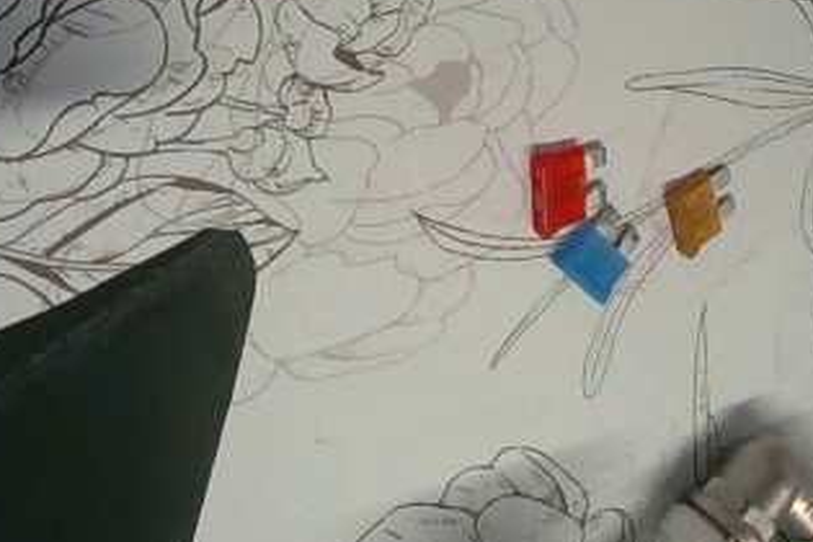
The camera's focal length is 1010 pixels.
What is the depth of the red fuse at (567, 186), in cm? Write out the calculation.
Actual span ≈ 1.9 cm
Opposite edges: (567, 143), (567, 225)
Span in the image = 225 - 143 = 82 px
Distance = focal length * actual span / span in the image = 1010 * 1.9 / 82 = 23.4 cm
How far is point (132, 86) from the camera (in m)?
0.171
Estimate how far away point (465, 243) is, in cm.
22.0
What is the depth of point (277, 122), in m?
0.187
